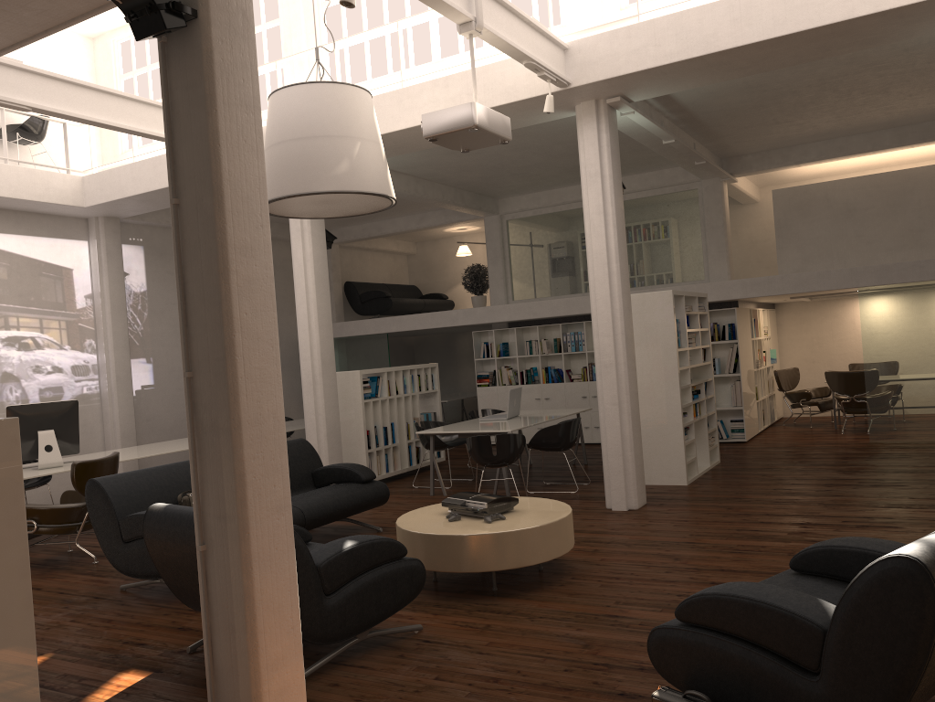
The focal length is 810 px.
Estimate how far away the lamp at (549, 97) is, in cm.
890.0
